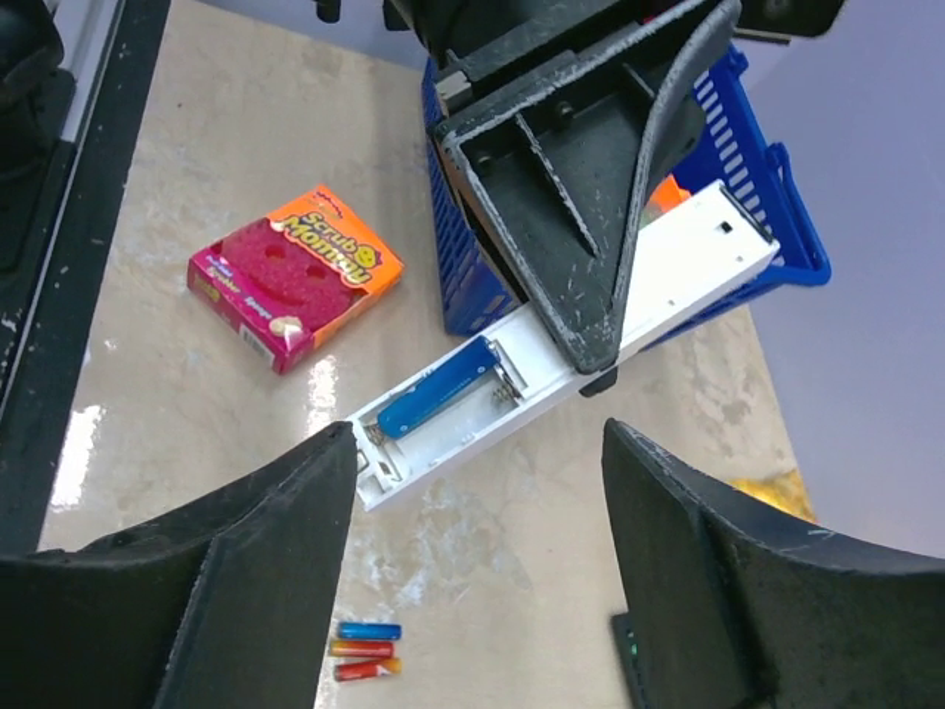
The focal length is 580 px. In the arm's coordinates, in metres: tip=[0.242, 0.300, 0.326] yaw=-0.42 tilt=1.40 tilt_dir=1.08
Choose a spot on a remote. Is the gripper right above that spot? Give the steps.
Remote: pixel (480, 436)
Going straight down, the gripper lands at: (432, 473)
Gap right in the image ≈ 0.011 m
Gap up in the image ≈ 0.010 m
Image right, in the arm's axes = (cos(yaw), sin(yaw)) = (cos(-0.42), sin(-0.42)) = (0.913, -0.408)
Image up, in the arm's axes = (-sin(yaw), cos(yaw)) = (0.408, 0.913)
Move = gap right * image right + gap up * image up = 0.011 * (0.913, -0.408) + 0.010 * (0.408, 0.913) = (0.014, 0.005) m
Goal = tip + move = (0.242, 0.300) + (0.014, 0.005) = (0.256, 0.305) m
Length of the move = sqrt(0.014^2 + 0.005^2) = 0.015 m
Lined up (within 0.02 m)? 0.015 < 0.02, so yes
